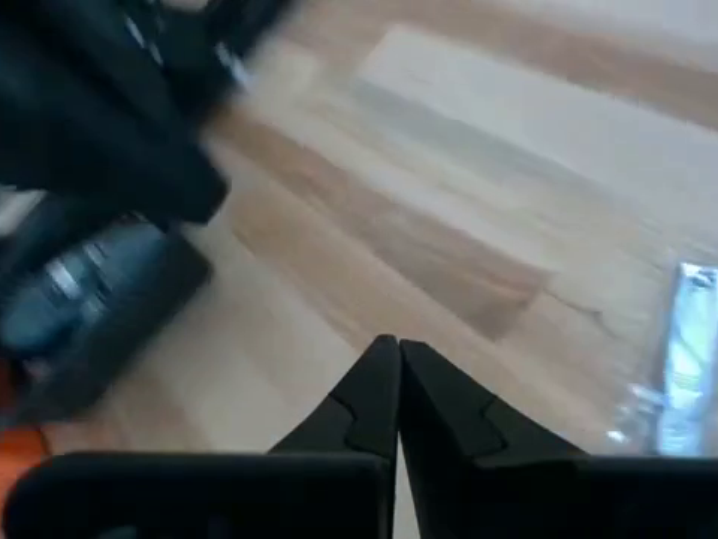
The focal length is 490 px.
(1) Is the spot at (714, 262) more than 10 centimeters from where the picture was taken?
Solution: yes
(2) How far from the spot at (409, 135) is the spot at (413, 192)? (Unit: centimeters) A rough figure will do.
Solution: 4
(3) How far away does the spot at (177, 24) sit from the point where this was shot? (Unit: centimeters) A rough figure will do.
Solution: 36
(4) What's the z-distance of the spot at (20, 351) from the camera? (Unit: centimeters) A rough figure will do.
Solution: 29
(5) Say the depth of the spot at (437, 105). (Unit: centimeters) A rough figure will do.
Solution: 28
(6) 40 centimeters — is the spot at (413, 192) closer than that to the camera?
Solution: yes
